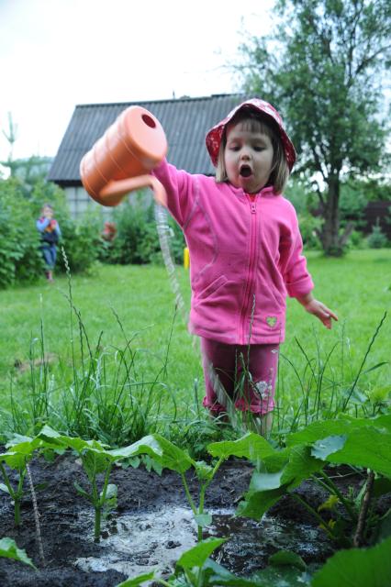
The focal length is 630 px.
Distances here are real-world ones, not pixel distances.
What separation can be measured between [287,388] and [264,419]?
0.83 metres

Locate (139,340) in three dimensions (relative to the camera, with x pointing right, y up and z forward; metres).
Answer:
(-0.35, -0.30, 3.99)

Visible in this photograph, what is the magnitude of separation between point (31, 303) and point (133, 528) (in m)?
5.13

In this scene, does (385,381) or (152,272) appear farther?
(152,272)

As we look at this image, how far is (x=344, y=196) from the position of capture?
2642 centimetres

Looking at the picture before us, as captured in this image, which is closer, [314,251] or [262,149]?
[262,149]

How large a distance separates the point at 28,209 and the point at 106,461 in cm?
852

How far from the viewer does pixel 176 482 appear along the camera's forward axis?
5.03 ft

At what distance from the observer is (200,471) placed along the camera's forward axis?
1206mm

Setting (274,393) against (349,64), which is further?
(349,64)

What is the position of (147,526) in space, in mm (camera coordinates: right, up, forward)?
(-100, -484, 1312)

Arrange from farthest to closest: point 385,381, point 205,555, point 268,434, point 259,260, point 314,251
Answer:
point 314,251, point 385,381, point 259,260, point 268,434, point 205,555

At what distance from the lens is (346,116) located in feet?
46.1

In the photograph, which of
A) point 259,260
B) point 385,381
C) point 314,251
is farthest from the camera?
point 314,251

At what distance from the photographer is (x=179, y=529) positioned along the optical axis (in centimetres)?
129

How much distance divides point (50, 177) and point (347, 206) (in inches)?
552

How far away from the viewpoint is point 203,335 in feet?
6.67

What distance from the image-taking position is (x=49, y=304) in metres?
6.07

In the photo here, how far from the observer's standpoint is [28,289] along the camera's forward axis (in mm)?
7535

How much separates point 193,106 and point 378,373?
1554 centimetres

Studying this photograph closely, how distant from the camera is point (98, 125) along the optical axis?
58.5ft

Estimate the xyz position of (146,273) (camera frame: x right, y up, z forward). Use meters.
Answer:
(-0.72, 0.29, 9.27)

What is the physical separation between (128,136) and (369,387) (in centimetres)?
146
